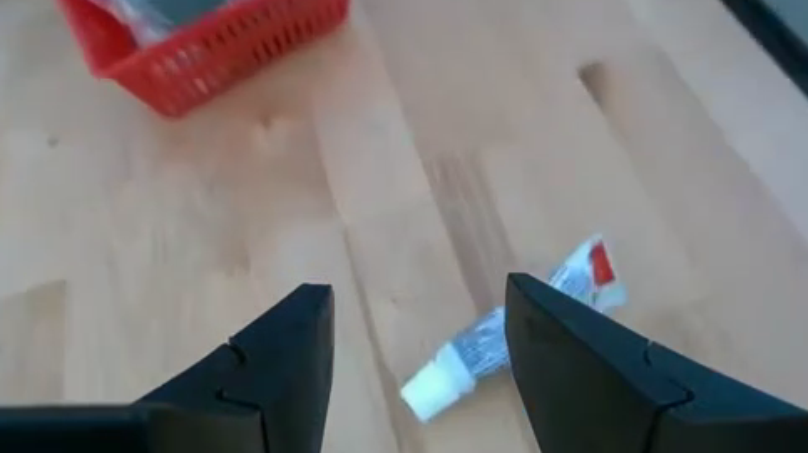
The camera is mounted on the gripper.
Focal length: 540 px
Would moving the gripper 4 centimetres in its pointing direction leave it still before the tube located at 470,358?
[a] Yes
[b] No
a

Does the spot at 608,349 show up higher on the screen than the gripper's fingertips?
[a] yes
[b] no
b

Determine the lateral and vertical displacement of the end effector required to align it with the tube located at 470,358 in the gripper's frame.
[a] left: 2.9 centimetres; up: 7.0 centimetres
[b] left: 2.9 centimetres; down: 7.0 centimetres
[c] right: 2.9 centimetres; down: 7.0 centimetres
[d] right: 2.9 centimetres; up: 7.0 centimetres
c

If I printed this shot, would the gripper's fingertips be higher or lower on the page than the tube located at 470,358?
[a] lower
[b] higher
b

